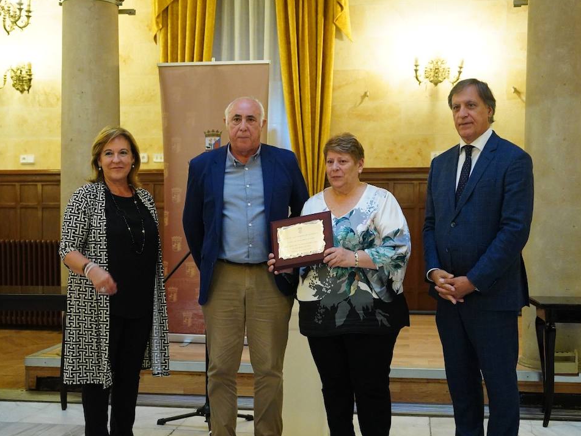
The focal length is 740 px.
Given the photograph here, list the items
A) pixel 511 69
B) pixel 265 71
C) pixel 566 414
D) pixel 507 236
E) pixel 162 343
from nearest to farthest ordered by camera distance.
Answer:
pixel 507 236 → pixel 162 343 → pixel 566 414 → pixel 265 71 → pixel 511 69

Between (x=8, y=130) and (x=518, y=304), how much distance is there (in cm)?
715

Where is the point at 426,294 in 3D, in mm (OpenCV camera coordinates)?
(1557, 873, 8433)

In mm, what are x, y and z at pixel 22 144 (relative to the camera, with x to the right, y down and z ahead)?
(-3167, -866, 8776)

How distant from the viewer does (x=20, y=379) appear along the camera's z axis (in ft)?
19.5

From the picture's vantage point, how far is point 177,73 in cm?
621

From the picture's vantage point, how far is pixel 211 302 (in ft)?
12.0

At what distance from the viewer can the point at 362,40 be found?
327 inches

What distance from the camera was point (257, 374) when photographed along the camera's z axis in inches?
145

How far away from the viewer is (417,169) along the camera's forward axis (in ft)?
27.1

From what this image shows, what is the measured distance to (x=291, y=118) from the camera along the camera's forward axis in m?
8.27

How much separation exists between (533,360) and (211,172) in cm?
299

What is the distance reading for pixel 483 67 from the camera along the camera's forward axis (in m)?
8.11

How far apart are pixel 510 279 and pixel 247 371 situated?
261 centimetres

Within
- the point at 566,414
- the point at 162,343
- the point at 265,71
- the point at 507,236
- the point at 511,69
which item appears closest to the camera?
the point at 507,236

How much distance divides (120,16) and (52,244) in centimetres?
273

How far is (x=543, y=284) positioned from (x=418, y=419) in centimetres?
144

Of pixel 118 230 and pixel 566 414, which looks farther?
pixel 566 414

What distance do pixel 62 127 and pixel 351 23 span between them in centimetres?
376

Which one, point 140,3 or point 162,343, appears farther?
point 140,3

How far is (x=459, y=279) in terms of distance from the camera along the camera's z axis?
10.7 feet

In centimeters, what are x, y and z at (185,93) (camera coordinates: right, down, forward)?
(-88, -104, 621)

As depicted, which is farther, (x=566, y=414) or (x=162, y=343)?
(x=566, y=414)
